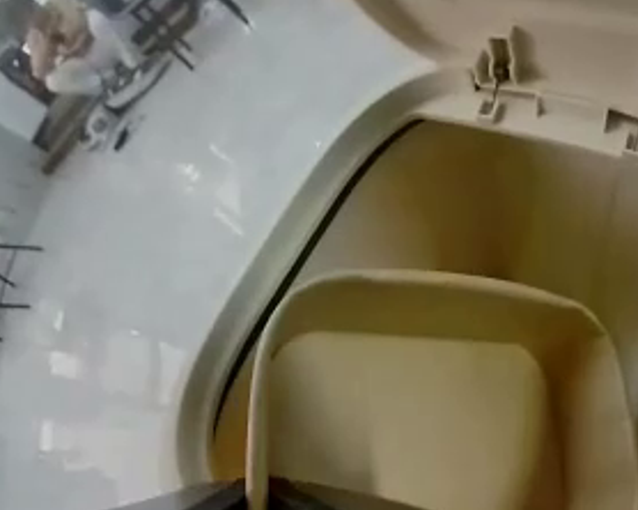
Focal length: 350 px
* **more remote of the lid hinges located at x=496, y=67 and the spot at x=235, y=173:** the spot at x=235, y=173
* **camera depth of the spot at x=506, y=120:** 134 mm
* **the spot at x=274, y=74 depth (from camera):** 1113 mm
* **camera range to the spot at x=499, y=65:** 130 mm
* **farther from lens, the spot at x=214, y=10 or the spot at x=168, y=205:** the spot at x=214, y=10
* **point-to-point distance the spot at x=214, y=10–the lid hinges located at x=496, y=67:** 2449 mm
